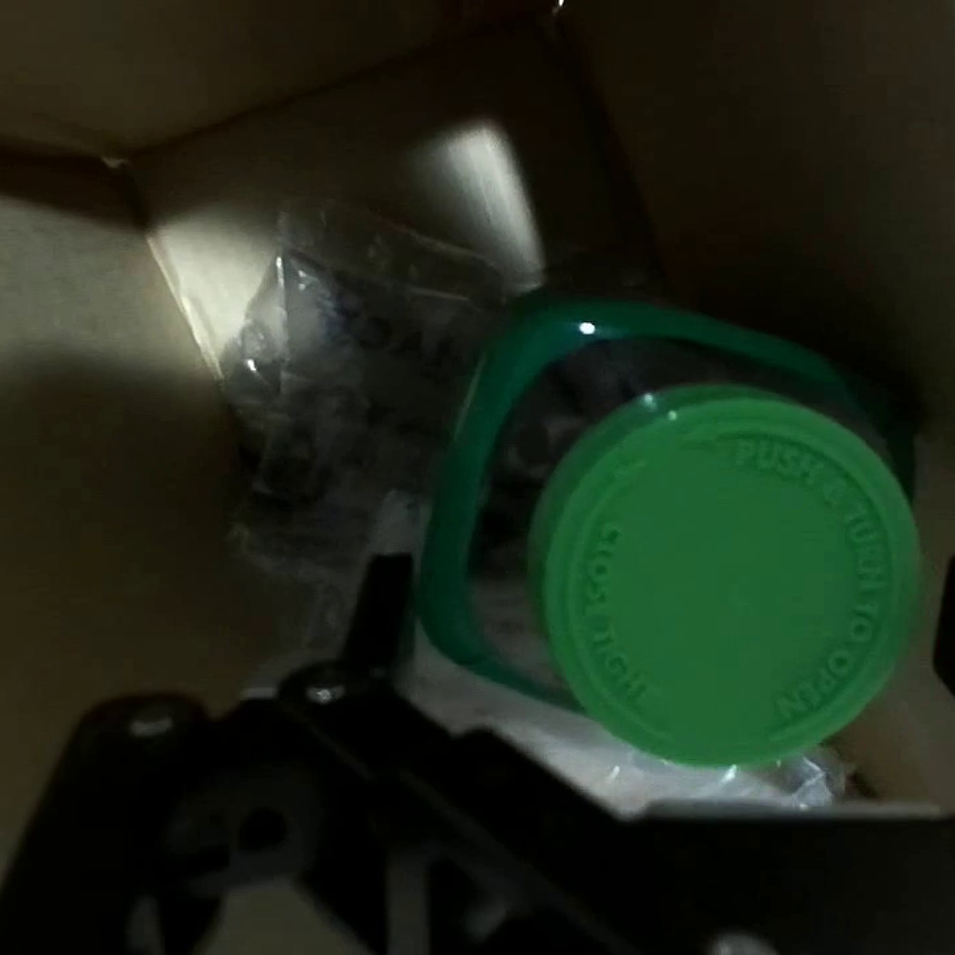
the lid est. width - 5.7 cm
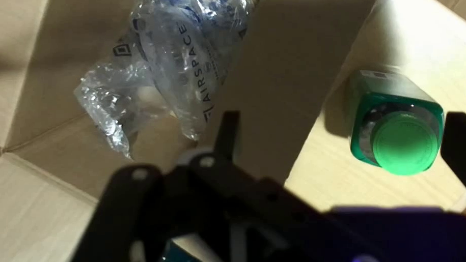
the bright green lid est. width - 6.1 cm
